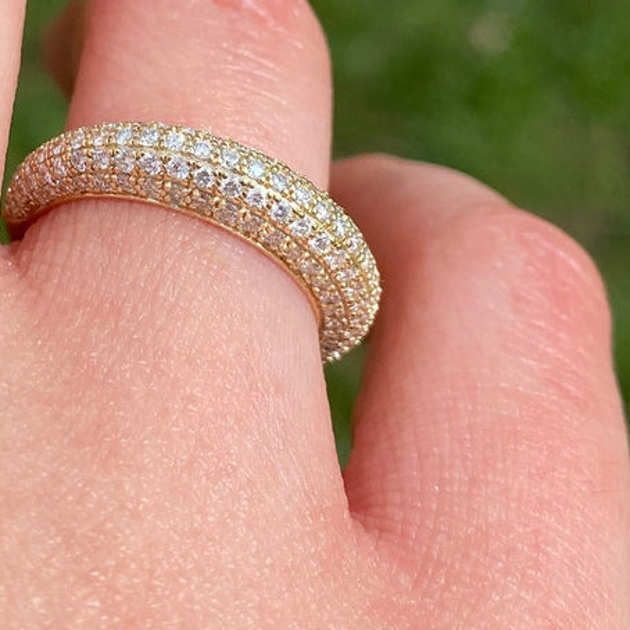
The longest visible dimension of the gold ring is 2.0 cm.
